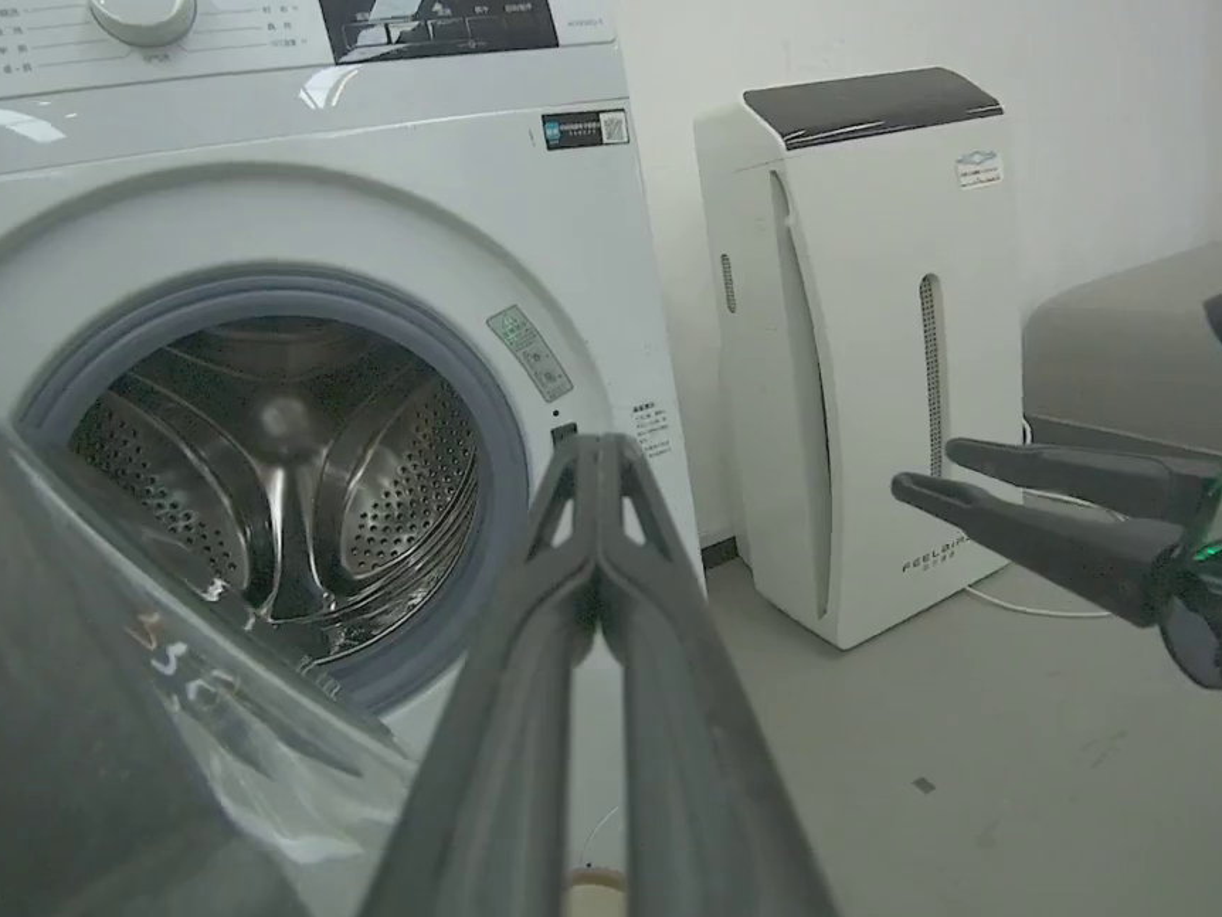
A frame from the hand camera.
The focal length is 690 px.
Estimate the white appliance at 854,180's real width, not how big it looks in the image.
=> 407 mm
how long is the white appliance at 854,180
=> 742 mm
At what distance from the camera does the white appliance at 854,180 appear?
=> 786 mm
